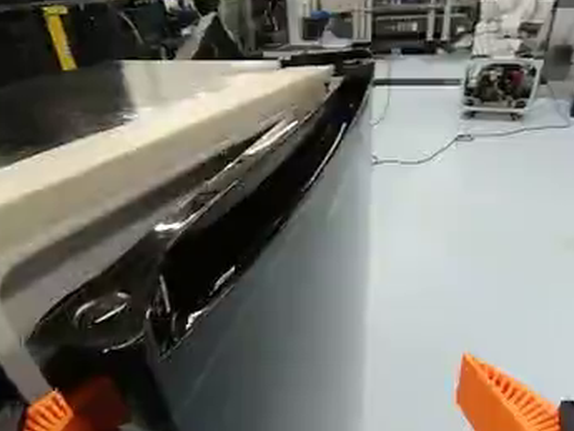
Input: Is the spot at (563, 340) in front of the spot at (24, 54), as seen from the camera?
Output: yes
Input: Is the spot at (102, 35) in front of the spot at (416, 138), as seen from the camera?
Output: no
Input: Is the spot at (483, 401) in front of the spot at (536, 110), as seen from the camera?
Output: yes
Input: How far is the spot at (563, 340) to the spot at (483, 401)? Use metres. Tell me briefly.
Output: approx 1.23 m
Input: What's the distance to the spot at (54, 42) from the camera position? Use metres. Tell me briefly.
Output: Maybe 3.84 m.
